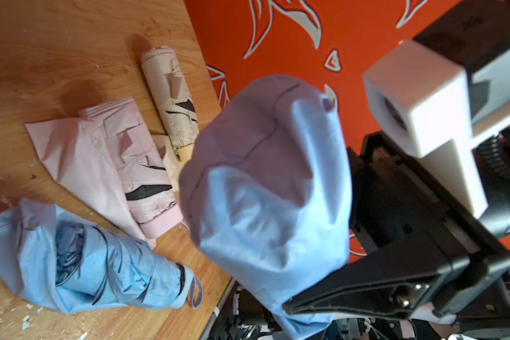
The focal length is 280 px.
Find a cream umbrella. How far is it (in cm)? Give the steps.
Position in the image: (171, 92)
Edges: (157, 109), (191, 96)
Span in pixels = √((191 − 157)² + (109 − 96)²) = 36 px
Real span ≈ 5.5 cm
Depth = focal length × real span / span in pixels = 280 × 5.5 / 36 = 42.8 cm
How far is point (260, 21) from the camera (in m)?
0.622
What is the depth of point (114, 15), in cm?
38.9
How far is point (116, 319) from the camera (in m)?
0.302
